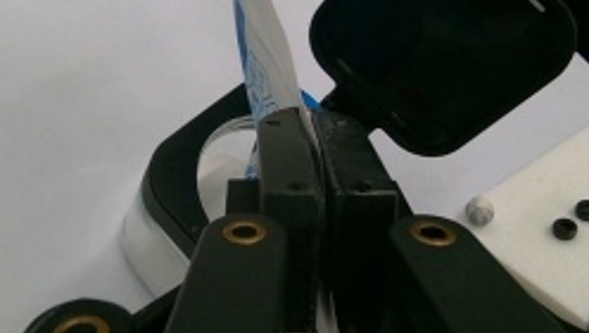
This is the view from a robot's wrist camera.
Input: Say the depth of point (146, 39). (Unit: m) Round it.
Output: 0.28 m.
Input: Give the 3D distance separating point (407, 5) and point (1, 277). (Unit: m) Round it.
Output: 0.19 m.
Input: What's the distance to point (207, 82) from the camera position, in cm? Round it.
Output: 29 cm.
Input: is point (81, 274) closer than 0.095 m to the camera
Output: No.
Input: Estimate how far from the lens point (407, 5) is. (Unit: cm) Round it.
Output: 18 cm.
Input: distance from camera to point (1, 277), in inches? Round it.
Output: 8 in.
